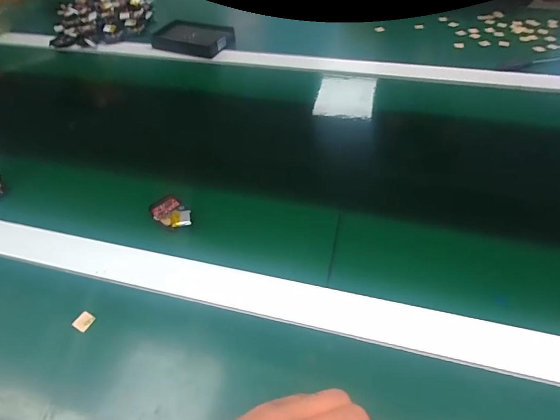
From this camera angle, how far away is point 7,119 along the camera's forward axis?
3.010ft

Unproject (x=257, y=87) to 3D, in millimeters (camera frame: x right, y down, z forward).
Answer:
(-64, -342, 1004)

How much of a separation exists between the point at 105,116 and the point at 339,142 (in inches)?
31.44

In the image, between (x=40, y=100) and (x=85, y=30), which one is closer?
(x=85, y=30)

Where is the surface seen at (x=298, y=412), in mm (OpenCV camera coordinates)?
(11, 121, 215)

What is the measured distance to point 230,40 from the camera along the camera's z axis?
685 millimetres

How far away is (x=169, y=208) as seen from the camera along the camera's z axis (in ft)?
1.336

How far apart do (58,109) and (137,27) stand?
1.633 ft

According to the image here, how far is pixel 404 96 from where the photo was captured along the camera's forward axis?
2.865 ft

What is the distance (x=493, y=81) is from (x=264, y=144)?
64.0 cm

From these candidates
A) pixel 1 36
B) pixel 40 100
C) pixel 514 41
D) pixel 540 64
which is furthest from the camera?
pixel 40 100

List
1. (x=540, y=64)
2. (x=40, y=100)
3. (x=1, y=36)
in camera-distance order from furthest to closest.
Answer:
(x=40, y=100) → (x=1, y=36) → (x=540, y=64)

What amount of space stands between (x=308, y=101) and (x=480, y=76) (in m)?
0.534

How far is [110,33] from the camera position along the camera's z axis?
0.710m

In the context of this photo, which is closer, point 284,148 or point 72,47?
point 72,47

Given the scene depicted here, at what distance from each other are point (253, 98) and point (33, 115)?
1.988 ft

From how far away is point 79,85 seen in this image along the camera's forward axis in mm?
1083

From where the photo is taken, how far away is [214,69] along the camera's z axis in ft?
3.036

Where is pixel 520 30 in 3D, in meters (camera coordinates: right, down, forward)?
(0.455, -0.340, 0.680)

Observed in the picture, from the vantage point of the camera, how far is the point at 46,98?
3.296 ft

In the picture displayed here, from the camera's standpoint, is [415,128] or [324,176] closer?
[415,128]

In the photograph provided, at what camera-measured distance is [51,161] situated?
1.132 m

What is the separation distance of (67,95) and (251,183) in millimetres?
601
